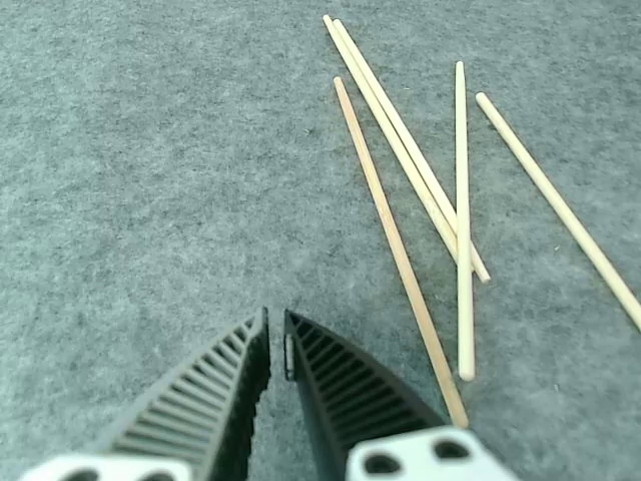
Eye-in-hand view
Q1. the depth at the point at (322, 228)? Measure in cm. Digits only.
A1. 21.1

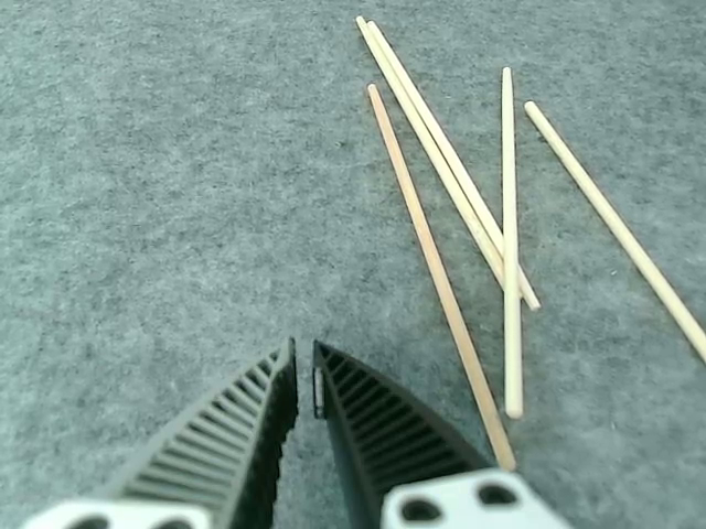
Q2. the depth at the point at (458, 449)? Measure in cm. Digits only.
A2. 8.8

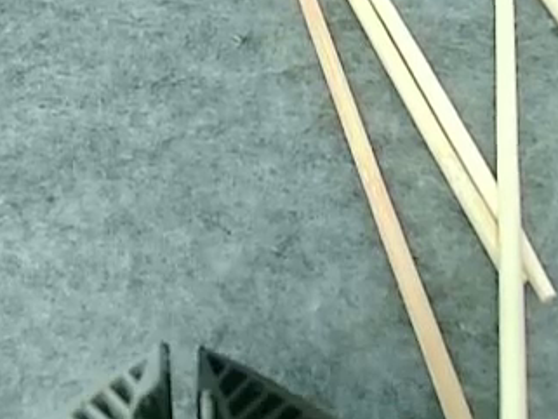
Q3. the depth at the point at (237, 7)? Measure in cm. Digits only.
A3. 25.2

